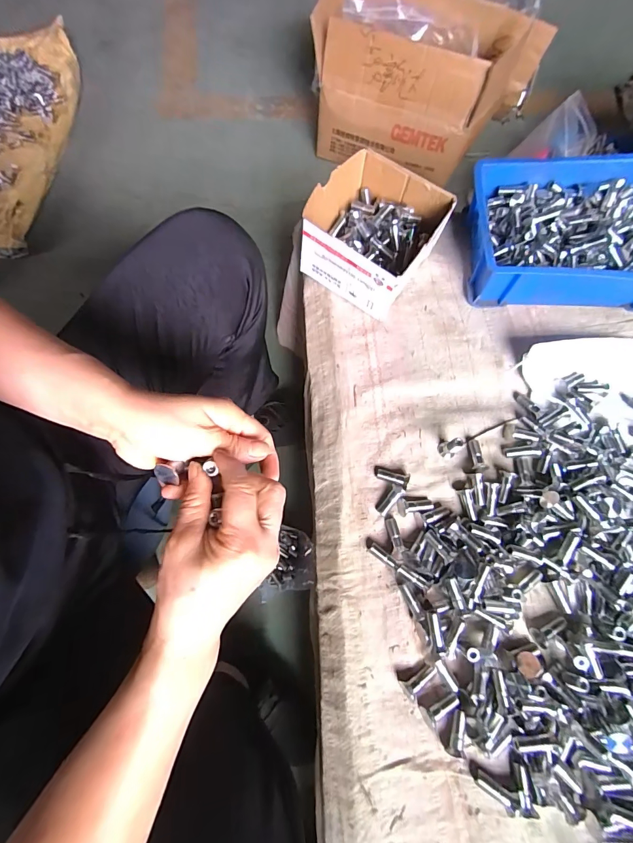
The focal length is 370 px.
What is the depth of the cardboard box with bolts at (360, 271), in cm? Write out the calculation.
Edge pixels: (405, 168), (329, 290)
Actual size ≈ 18.1 cm
Apparent size = √((405 − 329)² + (290 − 168)²) = 144 px
Distance = focal length × actual size ÷ apparent size = 370 × 18.1 ÷ 144 = 46.5 cm
